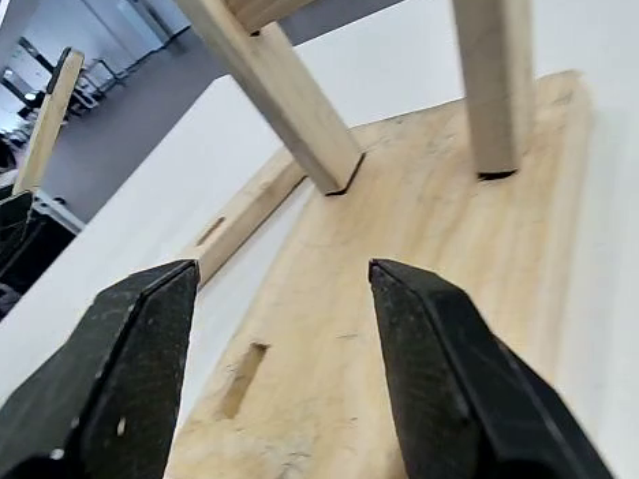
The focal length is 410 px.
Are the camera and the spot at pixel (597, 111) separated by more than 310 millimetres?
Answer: no
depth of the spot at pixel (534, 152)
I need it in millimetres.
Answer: 189 millimetres, roughly.
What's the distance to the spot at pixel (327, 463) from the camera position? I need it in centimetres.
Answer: About 14.2 centimetres from the camera.
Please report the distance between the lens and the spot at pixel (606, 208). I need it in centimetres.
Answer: Depth: 18.5 centimetres.
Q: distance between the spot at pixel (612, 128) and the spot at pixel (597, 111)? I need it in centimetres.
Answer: Around 1.7 centimetres.
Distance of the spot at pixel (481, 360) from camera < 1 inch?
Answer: no
